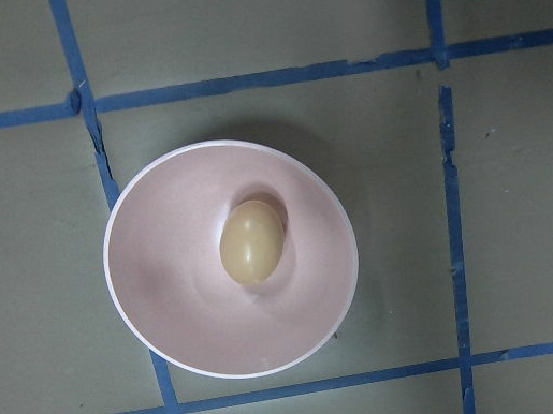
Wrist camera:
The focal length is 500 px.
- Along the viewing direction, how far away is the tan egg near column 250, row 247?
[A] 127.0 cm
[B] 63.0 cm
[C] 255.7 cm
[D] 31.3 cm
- [D]
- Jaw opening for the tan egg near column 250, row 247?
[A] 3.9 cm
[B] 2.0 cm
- [A]
